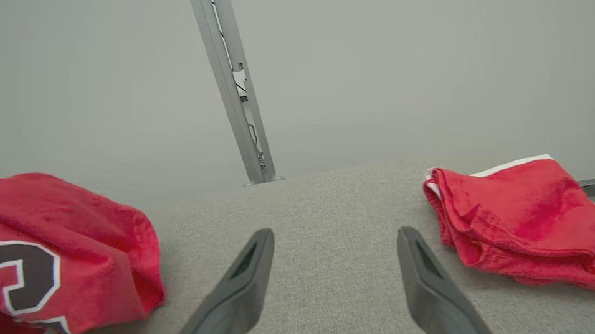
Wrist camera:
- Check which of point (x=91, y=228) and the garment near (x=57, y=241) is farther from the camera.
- point (x=91, y=228)
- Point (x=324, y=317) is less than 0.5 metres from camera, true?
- yes
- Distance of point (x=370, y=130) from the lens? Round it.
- approximately 73 centimetres
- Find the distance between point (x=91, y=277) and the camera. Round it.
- approximately 18 centimetres
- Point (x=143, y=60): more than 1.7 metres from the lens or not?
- no
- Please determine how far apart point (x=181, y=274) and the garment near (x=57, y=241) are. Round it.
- approximately 12 centimetres
